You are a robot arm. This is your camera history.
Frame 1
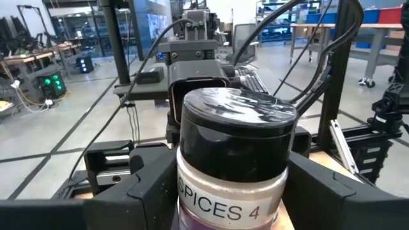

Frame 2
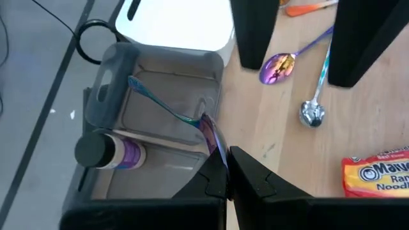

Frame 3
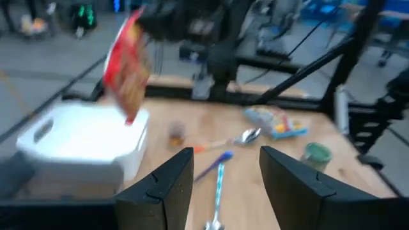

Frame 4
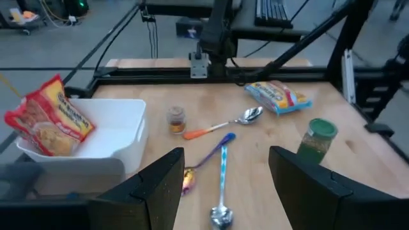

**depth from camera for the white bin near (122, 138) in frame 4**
0.5 meters

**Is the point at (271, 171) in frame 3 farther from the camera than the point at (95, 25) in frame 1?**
No

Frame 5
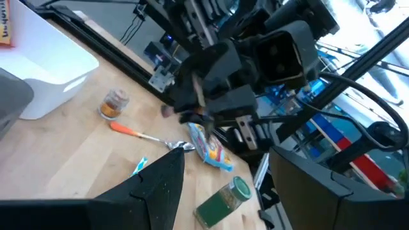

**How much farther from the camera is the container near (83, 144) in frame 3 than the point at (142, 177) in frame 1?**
0.4 meters

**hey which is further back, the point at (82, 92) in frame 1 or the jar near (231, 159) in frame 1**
The point at (82, 92) in frame 1

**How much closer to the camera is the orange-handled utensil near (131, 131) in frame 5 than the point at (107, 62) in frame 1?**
5.2 meters

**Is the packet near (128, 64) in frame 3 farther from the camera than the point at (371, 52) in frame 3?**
No

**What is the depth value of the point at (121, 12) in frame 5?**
3.7 meters

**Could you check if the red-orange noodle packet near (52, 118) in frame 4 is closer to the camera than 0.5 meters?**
Yes

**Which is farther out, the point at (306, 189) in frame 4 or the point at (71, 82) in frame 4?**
The point at (71, 82) in frame 4

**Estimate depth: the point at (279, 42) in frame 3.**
1.0 meters

